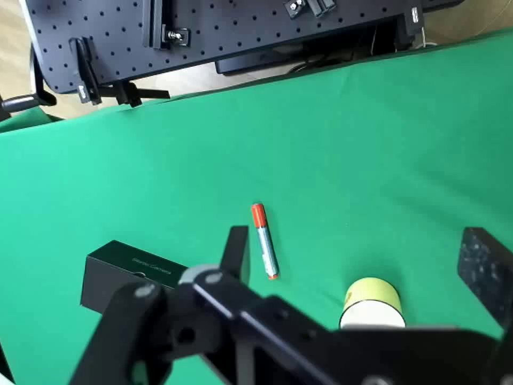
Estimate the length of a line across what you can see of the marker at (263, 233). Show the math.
Real span ≈ 13.1 cm
Edge pixels: (256, 204), (274, 279)
Span in the image = √((274 - 256)² + (279 - 204)²) = 77 px
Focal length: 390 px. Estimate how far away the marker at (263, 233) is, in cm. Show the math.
Distance = focal length · real span / span in the image = 390 · 13.1 / 77 = 66.4 cm
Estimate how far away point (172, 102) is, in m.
0.63
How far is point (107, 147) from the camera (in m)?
0.68
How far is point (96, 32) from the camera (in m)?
0.62
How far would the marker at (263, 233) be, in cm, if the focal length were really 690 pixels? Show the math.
Distance = focal length · real span / span in the image = 690 · 13.1 / 77 = 117.4 cm
